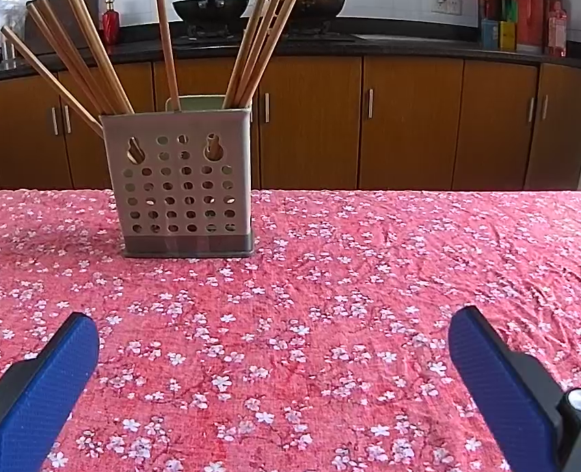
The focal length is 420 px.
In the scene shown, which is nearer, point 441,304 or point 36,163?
point 441,304

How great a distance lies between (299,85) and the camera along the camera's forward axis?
143.7 centimetres

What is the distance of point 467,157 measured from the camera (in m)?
1.63

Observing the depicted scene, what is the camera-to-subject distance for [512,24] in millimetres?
1652

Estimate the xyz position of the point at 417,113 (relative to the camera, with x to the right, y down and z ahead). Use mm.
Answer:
(490, -459, 1523)

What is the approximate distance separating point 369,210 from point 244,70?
0.25m

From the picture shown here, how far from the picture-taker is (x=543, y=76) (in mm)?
1468

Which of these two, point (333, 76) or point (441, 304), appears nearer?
point (441, 304)

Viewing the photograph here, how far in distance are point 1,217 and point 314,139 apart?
1228 mm

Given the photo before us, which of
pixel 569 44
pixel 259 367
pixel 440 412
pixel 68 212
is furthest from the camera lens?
pixel 569 44

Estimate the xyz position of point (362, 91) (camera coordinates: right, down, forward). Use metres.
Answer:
(0.267, -0.523, 1.464)

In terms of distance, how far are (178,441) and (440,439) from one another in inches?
6.02

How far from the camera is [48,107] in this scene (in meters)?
1.37

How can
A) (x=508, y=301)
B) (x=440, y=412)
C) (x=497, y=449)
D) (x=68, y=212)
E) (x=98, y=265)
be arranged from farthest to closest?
(x=68, y=212) → (x=98, y=265) → (x=508, y=301) → (x=440, y=412) → (x=497, y=449)

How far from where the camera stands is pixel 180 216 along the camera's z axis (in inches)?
15.04

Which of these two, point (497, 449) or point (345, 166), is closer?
point (497, 449)

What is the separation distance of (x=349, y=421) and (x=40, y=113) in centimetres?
161.9

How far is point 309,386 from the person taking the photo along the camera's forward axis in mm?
264

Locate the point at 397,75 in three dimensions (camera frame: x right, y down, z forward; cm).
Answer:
(40.1, -58.3, 144.6)

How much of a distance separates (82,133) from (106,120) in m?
1.31

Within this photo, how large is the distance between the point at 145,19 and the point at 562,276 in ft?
6.57

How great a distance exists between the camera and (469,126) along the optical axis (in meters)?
1.56

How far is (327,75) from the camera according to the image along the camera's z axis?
1.43 metres
